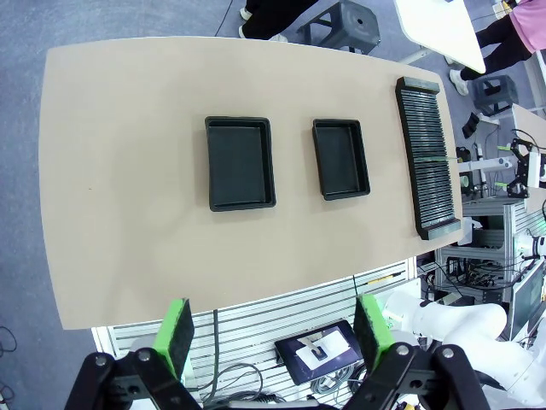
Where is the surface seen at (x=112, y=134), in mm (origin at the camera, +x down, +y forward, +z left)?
(-146, 540, 319)

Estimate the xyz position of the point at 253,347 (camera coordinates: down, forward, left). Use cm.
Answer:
(38.4, 79.4, 5.4)

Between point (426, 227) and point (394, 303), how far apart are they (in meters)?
0.279

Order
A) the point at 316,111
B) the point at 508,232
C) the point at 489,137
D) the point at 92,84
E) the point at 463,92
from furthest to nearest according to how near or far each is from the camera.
1. the point at 489,137
2. the point at 463,92
3. the point at 508,232
4. the point at 316,111
5. the point at 92,84

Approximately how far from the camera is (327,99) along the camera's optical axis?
73.0 centimetres

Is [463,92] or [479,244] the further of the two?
[463,92]

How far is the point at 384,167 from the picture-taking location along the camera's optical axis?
0.798m

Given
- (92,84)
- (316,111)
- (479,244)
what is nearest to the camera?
(92,84)

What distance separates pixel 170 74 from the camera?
0.584 metres

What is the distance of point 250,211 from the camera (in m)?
0.650

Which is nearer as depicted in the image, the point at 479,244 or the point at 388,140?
the point at 388,140

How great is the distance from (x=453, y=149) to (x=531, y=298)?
4.996 feet

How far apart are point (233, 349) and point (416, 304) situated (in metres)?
0.573

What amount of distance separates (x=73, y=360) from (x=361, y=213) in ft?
4.904

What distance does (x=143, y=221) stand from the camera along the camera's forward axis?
0.565 metres

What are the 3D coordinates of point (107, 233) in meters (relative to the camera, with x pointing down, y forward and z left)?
(0.048, 0.536, 0.321)

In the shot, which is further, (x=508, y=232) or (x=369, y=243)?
(x=508, y=232)

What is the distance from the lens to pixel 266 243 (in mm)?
663

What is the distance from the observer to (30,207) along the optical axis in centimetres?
112.0

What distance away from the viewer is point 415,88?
81.3 cm

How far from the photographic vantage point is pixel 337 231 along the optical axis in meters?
0.734

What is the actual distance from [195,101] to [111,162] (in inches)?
8.47

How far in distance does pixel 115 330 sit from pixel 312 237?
543 mm
